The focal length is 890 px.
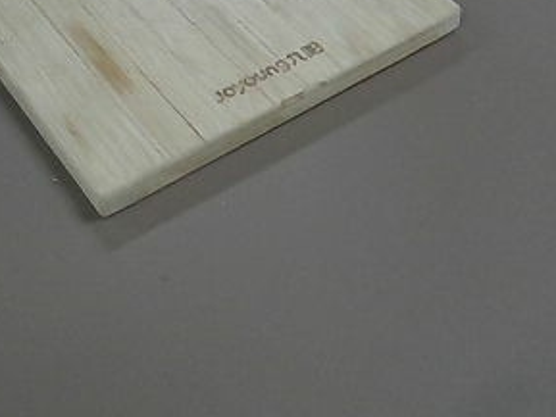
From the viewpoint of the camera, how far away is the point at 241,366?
394 mm

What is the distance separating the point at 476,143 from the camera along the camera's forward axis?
47.4 cm

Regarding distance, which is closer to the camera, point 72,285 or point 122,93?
point 72,285

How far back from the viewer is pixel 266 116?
18.45 inches

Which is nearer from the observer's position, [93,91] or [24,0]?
[93,91]

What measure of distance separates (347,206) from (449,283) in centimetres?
6.3

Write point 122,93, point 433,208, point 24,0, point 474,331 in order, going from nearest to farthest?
point 474,331
point 433,208
point 122,93
point 24,0

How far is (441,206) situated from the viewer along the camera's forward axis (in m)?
0.448

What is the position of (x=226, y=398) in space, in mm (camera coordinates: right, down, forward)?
(-23, 82, 384)

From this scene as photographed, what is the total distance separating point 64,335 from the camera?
404 mm

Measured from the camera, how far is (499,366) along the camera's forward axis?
0.394m

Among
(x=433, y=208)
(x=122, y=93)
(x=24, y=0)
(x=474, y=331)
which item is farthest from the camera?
(x=24, y=0)

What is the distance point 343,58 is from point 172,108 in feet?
0.324

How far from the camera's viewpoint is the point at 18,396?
0.384 m

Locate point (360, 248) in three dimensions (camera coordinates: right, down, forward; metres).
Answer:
(0.039, 0.019, 0.433)

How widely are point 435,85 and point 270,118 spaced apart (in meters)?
0.098

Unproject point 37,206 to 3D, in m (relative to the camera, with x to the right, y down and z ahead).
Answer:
(-0.124, -0.001, 0.450)

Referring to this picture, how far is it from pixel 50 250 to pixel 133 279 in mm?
46

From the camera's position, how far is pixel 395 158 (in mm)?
468

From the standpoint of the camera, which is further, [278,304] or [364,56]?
[364,56]

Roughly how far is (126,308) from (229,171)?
0.313 ft

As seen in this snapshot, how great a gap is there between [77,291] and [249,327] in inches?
3.32

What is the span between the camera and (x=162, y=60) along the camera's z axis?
1.616ft
